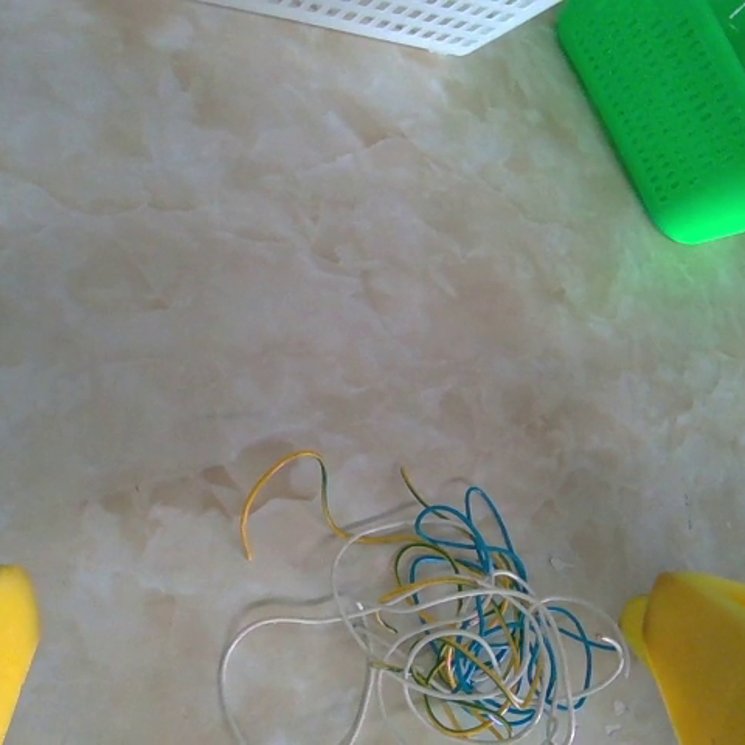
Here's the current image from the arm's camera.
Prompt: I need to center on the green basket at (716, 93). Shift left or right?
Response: right

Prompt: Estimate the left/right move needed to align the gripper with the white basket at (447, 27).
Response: right 5.8 cm

